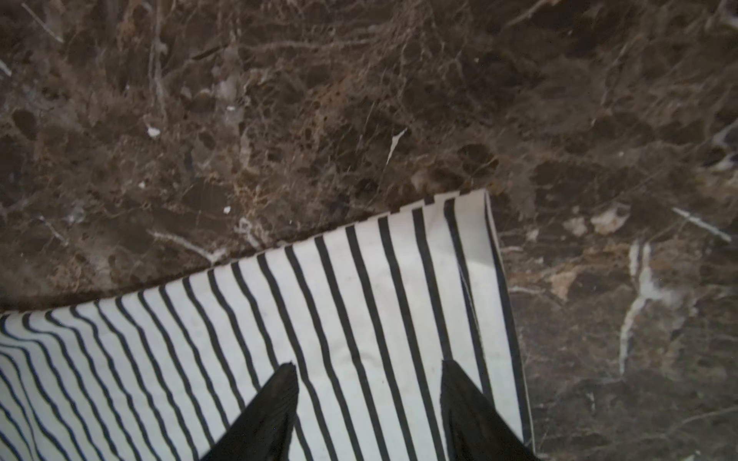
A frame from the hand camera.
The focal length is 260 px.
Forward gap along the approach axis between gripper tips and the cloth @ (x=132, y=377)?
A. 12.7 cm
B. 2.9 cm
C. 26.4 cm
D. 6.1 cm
D.

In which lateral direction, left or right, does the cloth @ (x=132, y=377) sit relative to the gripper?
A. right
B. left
B.

